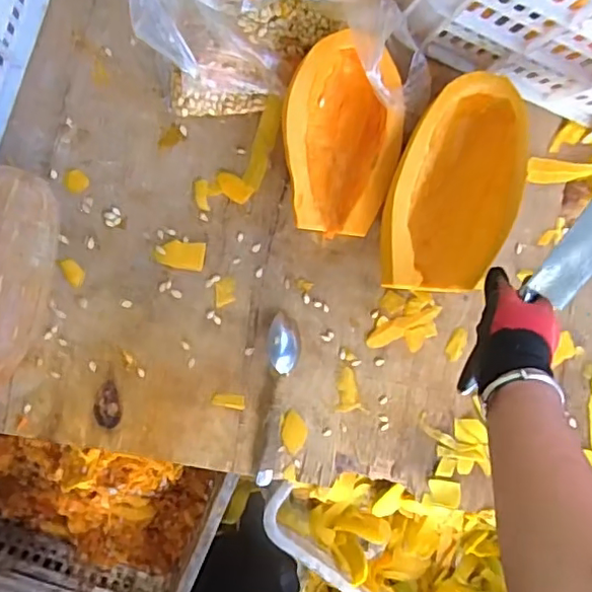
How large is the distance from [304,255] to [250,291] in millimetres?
77

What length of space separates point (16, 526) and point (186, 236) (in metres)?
0.566

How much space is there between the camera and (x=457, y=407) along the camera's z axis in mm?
743

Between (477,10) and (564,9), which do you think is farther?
(477,10)

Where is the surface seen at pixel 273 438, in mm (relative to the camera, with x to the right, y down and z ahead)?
(-27, 169, 698)

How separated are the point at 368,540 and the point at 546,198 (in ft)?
1.733

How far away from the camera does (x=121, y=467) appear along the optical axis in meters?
0.795

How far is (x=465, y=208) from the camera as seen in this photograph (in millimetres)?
690

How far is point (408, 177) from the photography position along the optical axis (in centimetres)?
62.9

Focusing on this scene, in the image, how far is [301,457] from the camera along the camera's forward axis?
28.15 inches

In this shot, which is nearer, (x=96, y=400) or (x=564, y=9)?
(x=564, y=9)

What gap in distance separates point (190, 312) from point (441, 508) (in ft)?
1.341

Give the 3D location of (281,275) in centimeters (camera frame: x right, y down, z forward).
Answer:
(-1.7, -2.5, 69.9)

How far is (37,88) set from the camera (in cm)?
65.8

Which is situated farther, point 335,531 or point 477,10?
point 335,531

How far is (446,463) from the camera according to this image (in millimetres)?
747

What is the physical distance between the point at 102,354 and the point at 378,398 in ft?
1.110

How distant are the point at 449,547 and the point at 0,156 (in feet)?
2.628

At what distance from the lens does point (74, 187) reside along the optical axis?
2.190ft

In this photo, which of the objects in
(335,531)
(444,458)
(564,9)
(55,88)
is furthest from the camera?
(335,531)

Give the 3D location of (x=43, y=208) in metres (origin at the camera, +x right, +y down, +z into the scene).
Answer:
(-0.251, -0.087, 0.582)

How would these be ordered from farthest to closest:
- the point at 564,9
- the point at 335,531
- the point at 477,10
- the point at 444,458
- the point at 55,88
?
the point at 335,531
the point at 444,458
the point at 55,88
the point at 477,10
the point at 564,9

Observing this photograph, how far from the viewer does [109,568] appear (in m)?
0.895
